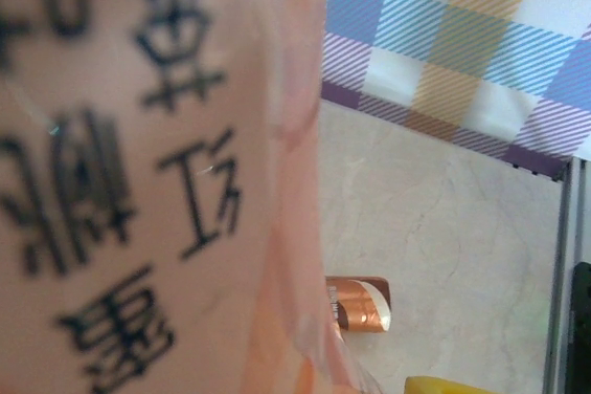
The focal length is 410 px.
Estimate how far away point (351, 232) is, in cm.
52.9
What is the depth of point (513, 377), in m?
0.43
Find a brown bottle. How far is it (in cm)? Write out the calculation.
Pixel: (360, 303)
Edges: (358, 277), (358, 331)
Apparent span = 331 − 277 = 54 px
Actual span ≈ 5.5 cm
Distance = focal length × actual span / apparent span = 410 × 5.5 / 54 = 41.8 cm
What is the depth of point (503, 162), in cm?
62.4
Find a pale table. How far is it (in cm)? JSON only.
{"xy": [441, 237], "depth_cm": 53.3}
